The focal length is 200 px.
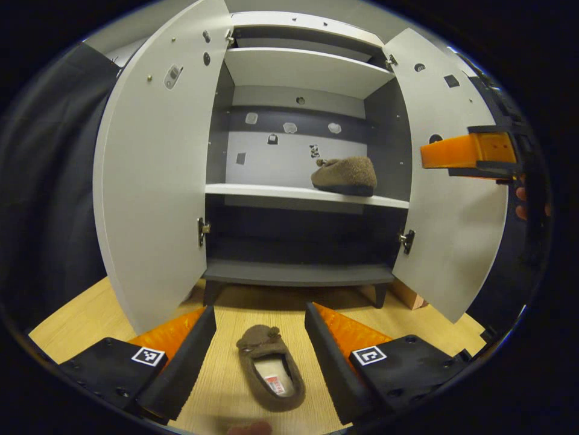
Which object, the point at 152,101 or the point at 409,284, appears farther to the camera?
the point at 409,284

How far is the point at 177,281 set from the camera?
0.272 m

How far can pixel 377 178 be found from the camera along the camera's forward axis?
669 millimetres

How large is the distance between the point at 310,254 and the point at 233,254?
23.3 cm

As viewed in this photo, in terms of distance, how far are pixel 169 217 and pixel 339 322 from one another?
267 millimetres

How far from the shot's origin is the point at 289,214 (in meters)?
0.714

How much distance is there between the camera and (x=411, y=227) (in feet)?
1.414

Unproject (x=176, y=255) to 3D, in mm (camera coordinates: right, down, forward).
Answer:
(-185, 72, 273)

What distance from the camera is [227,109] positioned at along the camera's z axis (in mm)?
574

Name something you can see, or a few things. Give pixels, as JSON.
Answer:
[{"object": "light wood floor", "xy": [73, 323]}]

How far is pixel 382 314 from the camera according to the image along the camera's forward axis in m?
0.461

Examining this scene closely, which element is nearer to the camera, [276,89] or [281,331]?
[281,331]

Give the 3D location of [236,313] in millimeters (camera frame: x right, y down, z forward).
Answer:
(-132, 295, 445)

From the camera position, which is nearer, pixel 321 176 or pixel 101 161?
pixel 101 161

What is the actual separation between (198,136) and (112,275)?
0.318m

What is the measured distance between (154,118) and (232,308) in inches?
20.71

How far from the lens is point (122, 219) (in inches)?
5.61

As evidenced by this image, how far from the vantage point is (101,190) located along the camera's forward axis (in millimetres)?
107
